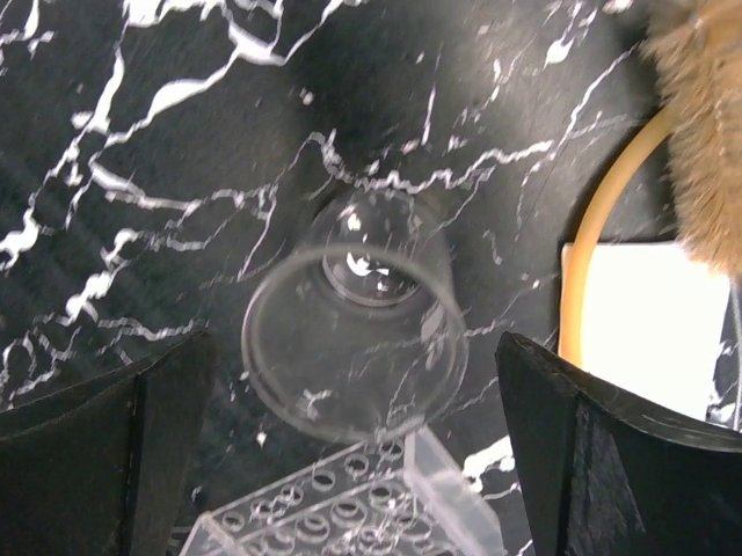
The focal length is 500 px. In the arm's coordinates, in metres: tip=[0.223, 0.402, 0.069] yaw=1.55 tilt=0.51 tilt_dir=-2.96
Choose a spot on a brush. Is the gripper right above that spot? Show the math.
Brush: pixel (708, 45)
Where the gripper would land: (372, 282)
Error right in the image ≈ 0.092 m
Error up in the image ≈ 0.082 m
Image right, in the arm's axes = (cos(yaw), sin(yaw)) = (cos(1.55), sin(1.55)) = (0.021, 1.000)
Image up, in the arm's axes = (-sin(yaw), cos(yaw)) = (-1.000, 0.021)
Move = error right · image right + error up · image up = 0.092 · (0.021, 1.000) + 0.082 · (-1.000, 0.021) = (-0.080, 0.094) m
Goal = tip + move = (0.223, 0.402) + (-0.080, 0.094) = (0.143, 0.496) m
Distance to move = √((-0.080)² + 0.094²) = 0.123 m
Lined up (within 0.02 m)? 0.123 ≥ 0.02, so no
